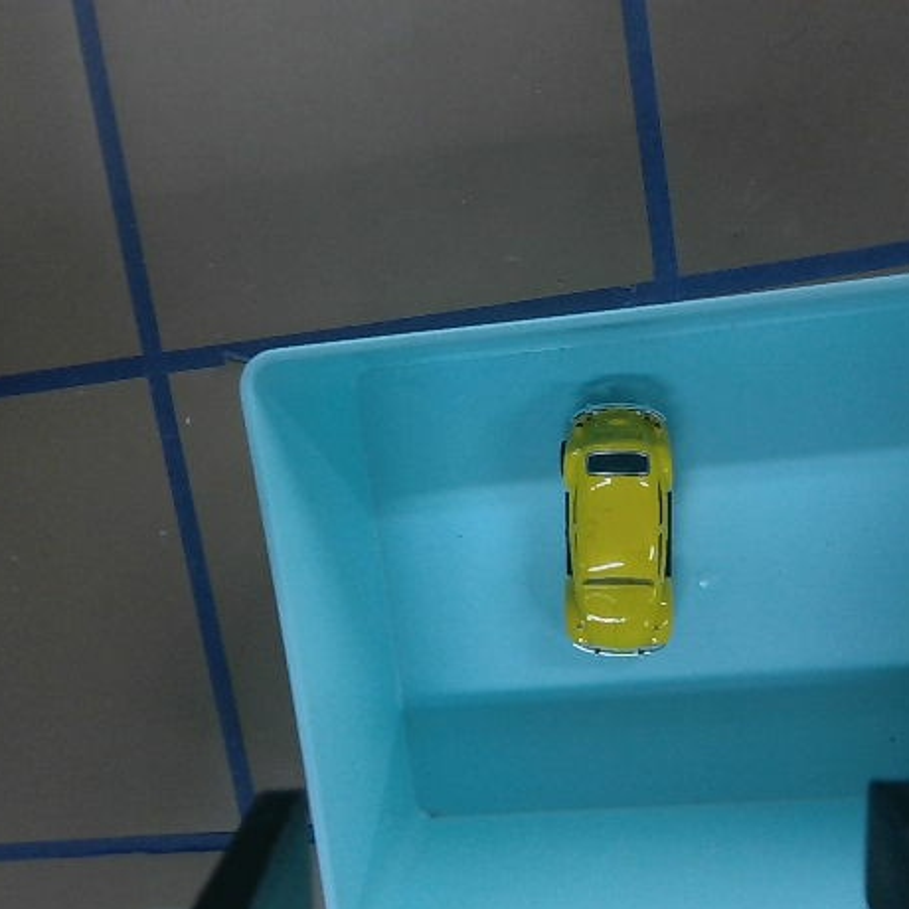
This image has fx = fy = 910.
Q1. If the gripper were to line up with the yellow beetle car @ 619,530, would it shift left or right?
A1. right

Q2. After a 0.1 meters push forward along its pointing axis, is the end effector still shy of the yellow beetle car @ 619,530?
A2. yes

